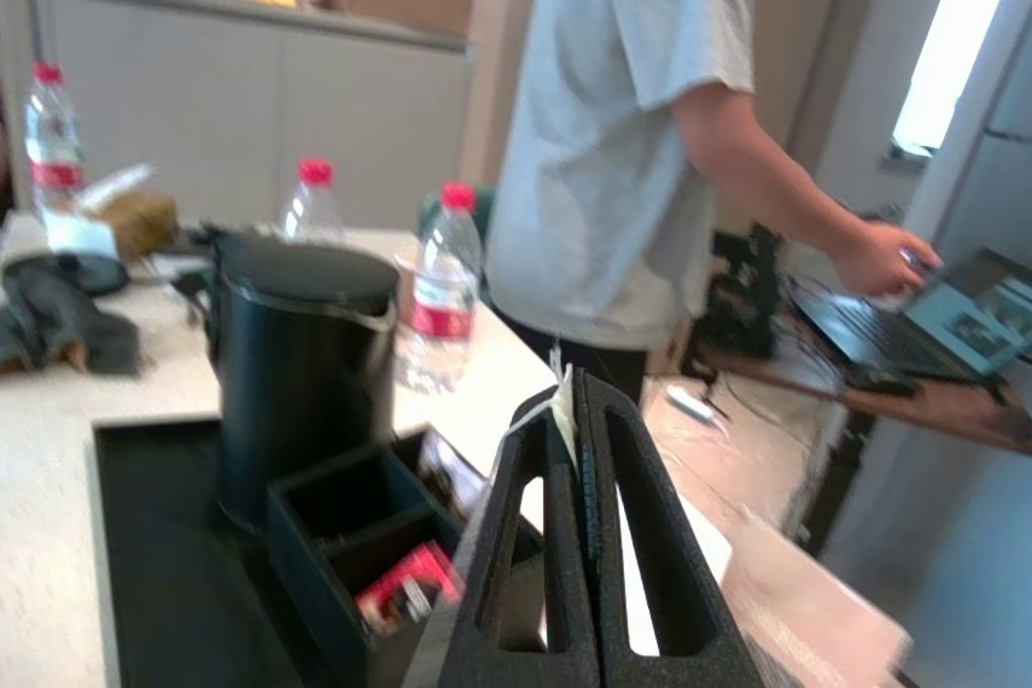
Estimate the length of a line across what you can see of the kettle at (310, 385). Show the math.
Physical size ≈ 11.9 cm
Edge pixels: (220, 381), (393, 389)
Size in pixels = √((393 - 220)² + (389 - 381)²) = 173 px
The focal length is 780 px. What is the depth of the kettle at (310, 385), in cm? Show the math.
Distance from the camera = focal length · physical size / size in pixels = 780 · 11.9 / 173 = 53.7 cm
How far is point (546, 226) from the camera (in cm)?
108.3
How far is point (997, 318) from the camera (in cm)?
126.1
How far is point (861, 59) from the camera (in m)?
2.859
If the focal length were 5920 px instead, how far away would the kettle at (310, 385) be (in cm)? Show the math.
Distance from the camera = focal length · physical size / size in pixels = 5920 · 11.9 / 173 = 407.2 cm
